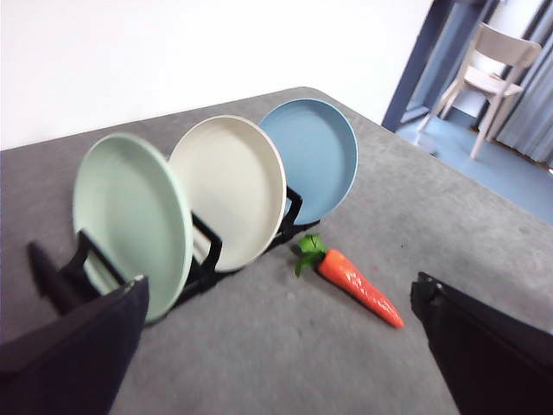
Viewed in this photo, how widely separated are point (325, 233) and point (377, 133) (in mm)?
433

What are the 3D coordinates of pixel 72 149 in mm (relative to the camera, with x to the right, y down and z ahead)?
(-365, -102, 683)

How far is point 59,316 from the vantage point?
0.452m

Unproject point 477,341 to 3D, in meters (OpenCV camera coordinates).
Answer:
(0.048, 0.033, 0.098)

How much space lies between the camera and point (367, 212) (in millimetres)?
724

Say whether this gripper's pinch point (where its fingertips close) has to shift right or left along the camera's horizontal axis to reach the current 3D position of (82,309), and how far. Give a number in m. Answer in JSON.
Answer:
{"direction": "left", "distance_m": 0.054}

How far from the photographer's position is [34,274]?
0.471 metres

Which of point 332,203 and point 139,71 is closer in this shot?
point 332,203

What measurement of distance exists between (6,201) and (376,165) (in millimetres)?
676

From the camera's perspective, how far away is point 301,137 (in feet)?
2.091

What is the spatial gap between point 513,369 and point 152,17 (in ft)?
2.520

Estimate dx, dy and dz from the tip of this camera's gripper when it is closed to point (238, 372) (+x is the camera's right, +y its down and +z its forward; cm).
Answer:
(-5.0, 15.7, 30.9)

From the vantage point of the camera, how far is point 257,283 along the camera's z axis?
0.547m

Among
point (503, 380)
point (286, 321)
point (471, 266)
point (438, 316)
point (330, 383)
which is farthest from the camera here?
point (471, 266)

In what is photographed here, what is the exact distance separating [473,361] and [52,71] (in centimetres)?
72.3

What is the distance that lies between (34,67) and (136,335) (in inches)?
25.50

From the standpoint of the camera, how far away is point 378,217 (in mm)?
719

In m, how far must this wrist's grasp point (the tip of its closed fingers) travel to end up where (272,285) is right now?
0.423

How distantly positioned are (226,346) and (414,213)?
17.98 inches

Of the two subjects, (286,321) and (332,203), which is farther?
(332,203)

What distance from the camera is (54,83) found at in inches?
25.38

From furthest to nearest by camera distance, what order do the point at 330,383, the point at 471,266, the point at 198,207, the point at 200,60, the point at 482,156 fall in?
the point at 482,156 > the point at 200,60 > the point at 471,266 > the point at 198,207 > the point at 330,383

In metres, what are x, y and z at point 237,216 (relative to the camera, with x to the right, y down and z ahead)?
(-0.062, 0.011, 0.526)

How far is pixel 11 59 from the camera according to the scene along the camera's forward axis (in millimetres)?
578

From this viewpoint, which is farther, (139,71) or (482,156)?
(482,156)

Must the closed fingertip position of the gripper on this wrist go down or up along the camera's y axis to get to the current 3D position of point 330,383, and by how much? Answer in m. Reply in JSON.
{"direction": "down", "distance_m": 0.176}

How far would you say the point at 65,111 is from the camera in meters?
0.686
